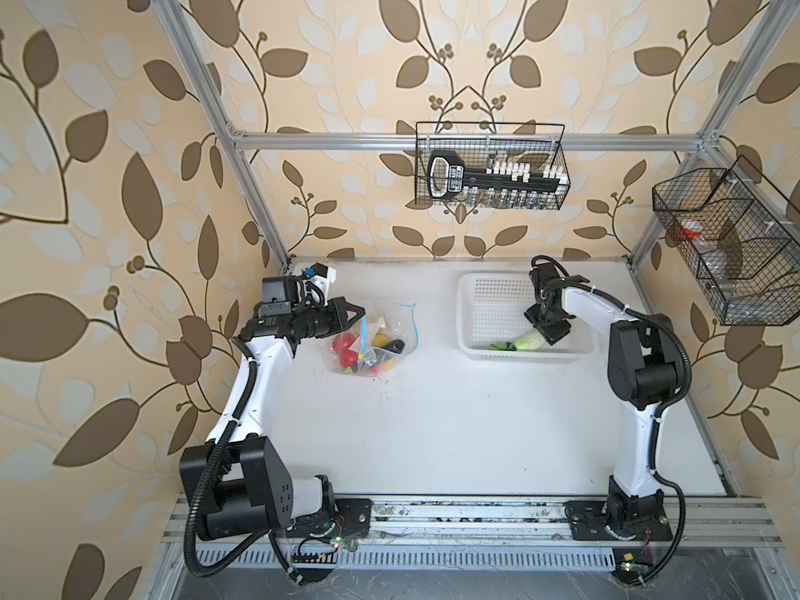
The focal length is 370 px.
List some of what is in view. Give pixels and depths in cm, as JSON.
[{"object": "red capped clear bottle", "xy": [692, 228], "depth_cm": 81.8}, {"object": "aluminium base rail", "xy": [399, 532], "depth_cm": 73.8}]
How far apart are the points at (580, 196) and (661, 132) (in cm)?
23.8
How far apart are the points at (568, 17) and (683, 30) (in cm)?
24.7
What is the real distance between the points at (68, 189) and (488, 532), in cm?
92.7
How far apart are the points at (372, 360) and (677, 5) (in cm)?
96.5
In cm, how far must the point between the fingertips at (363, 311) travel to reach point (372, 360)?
11.4
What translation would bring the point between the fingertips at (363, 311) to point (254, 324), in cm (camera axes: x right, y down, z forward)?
-12.8, 1.2, -22.7
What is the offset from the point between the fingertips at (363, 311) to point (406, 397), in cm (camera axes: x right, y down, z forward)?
8.5, 22.3, 12.1
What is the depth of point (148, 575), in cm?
70.1
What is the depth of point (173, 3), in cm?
72.5
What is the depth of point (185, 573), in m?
0.706
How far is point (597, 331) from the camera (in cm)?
64.8
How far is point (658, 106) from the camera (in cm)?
87.9
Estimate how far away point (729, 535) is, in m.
0.742
